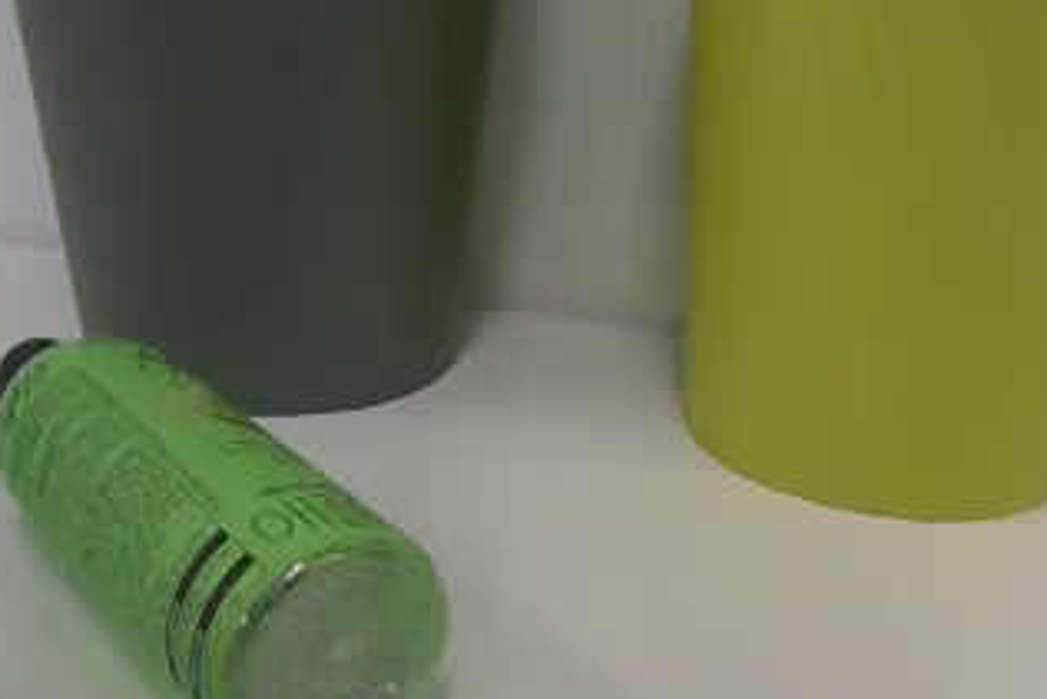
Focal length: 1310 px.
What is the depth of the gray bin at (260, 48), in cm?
47.6
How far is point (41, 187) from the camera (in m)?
0.671
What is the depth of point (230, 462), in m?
0.321
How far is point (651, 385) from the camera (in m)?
0.571
